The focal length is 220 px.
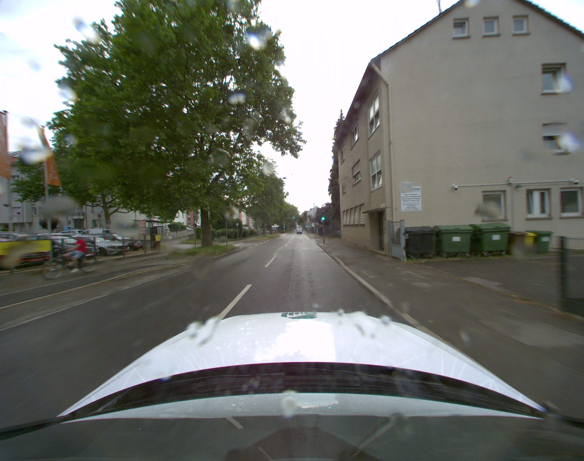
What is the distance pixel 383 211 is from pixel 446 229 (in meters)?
2.77

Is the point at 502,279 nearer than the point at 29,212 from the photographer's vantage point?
Yes

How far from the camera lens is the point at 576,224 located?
34.3 ft

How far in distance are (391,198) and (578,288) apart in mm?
6944

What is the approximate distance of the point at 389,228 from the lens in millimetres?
10559

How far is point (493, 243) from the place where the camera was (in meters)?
9.45

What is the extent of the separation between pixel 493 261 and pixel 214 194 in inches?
638

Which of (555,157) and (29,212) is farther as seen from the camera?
(29,212)

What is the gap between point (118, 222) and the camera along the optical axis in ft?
126

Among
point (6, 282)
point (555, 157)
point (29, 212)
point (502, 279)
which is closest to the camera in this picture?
point (502, 279)

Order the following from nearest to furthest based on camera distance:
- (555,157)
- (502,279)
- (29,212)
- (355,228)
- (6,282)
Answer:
(502,279) < (6,282) < (555,157) < (355,228) < (29,212)

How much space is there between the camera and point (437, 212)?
10.6 m

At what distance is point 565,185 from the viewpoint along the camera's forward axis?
10.4 m

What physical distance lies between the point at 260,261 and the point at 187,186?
563cm

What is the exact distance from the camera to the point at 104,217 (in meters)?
36.7

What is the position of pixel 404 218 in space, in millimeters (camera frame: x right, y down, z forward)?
(5292, -529, 10680)

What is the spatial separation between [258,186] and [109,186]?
12.1 meters

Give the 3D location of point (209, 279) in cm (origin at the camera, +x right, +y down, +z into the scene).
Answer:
(-277, 159, 702)

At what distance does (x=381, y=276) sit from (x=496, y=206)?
30.4 ft

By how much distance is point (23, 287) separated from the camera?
274 inches

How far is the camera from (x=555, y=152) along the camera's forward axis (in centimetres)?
1049

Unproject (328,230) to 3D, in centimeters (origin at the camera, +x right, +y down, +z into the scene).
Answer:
(489, 20, 3299)

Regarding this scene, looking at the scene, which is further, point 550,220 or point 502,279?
point 550,220
